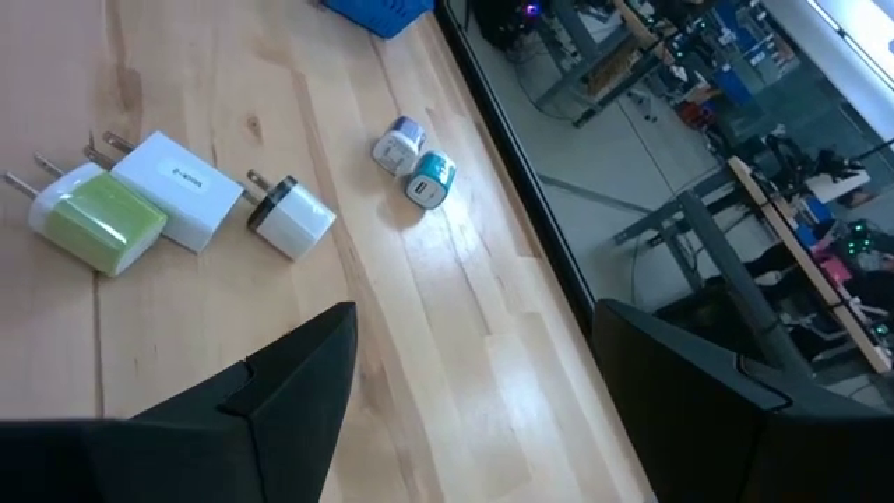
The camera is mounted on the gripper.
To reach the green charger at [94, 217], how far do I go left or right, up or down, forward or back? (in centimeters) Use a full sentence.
Measured from the fingertips in the gripper frame, the green charger at [94, 217] lies 14.3 cm left, 0.7 cm up and 6.7 cm forward.
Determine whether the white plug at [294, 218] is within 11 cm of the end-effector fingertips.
Nope.
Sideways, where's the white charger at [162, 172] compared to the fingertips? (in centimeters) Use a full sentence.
The side-to-side move that centers the gripper on the white charger at [162, 172] is 13.7 cm left.
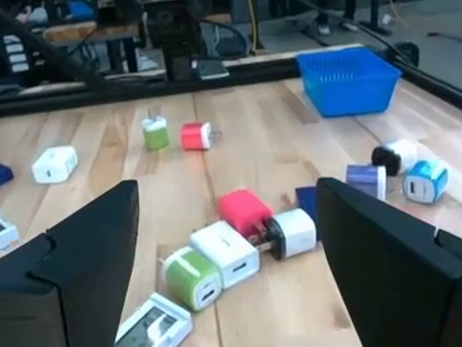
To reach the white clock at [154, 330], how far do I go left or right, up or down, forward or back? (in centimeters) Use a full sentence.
Measured from the fingertips in the gripper frame, the white clock at [154, 330] lies 4.0 cm left, 16.4 cm down and 11.2 cm forward.
